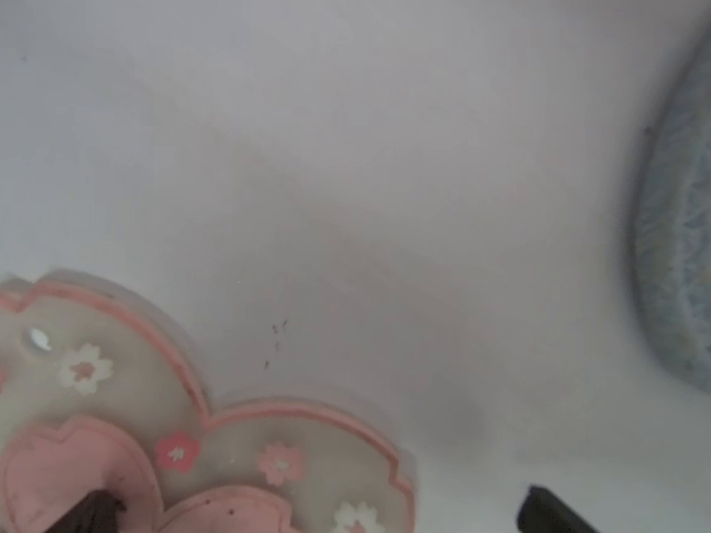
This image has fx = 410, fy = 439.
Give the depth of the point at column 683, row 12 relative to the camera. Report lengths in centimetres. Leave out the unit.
9.3

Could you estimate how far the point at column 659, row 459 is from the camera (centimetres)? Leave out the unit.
11.7

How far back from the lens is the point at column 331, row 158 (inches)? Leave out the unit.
3.4

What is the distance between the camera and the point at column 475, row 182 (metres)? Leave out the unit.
0.092

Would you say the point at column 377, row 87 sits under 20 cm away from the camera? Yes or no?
Yes.

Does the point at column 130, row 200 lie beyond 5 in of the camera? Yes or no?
No.

